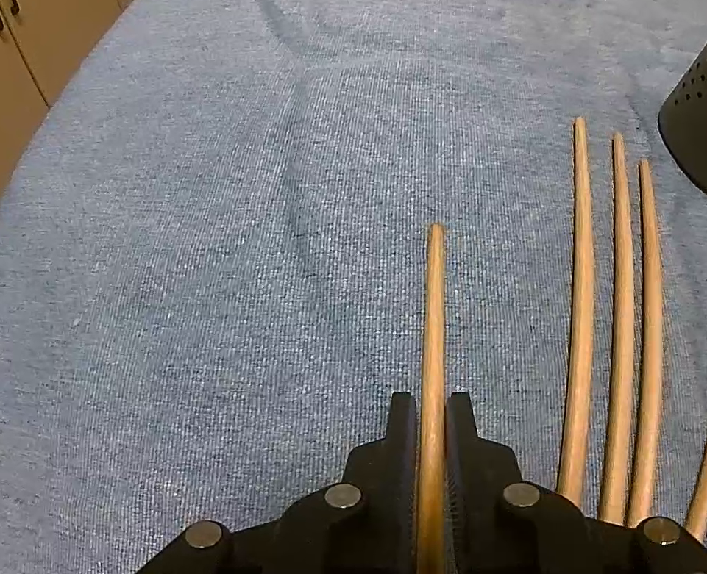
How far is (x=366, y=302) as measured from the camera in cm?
14.1

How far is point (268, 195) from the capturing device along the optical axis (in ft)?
0.523

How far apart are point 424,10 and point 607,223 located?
15.6 centimetres

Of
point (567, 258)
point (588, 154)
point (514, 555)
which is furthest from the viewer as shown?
point (588, 154)

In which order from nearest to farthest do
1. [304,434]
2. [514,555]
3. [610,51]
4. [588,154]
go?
[514,555] → [304,434] → [588,154] → [610,51]

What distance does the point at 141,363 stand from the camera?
0.132 metres

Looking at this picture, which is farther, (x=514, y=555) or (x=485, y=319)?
(x=485, y=319)

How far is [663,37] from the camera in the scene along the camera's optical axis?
0.227m

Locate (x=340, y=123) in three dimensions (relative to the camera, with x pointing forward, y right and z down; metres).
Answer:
(0.174, -0.006, -0.065)

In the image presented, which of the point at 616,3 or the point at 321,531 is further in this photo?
the point at 616,3

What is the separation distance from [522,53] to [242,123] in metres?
0.145

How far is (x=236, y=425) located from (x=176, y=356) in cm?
2.9

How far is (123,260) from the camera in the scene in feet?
0.484

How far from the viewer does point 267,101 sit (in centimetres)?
18.1

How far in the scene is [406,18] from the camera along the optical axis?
21.2 centimetres

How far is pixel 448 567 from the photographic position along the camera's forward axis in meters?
0.106

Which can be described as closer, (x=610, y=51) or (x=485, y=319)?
(x=485, y=319)

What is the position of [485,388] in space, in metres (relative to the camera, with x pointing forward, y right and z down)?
(0.128, 0.039, 0.030)

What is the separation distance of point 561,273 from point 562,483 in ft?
0.235

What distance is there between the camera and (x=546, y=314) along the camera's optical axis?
13.8 centimetres

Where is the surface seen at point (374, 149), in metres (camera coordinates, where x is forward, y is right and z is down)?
(0.168, 0.007, -0.053)

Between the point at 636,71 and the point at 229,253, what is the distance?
0.782ft

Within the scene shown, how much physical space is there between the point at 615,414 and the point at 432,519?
0.066m
